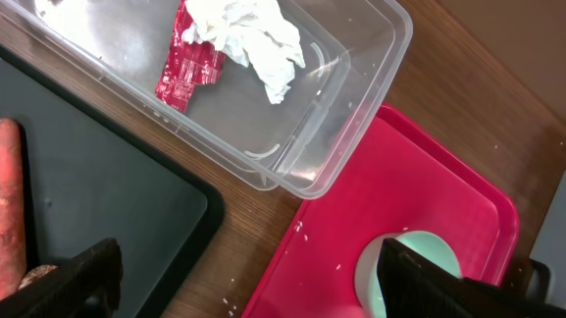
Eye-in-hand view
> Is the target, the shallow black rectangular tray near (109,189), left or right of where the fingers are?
Left.
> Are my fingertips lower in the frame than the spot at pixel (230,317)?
No.
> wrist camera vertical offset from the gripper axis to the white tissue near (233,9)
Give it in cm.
Up 5.4 cm.
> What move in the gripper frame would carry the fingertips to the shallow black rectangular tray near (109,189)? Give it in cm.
Left 13.3 cm, down 9.7 cm, forward 17.4 cm.
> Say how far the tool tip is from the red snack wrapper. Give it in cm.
About 23.6 cm.
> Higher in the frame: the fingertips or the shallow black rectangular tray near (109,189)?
The shallow black rectangular tray near (109,189).
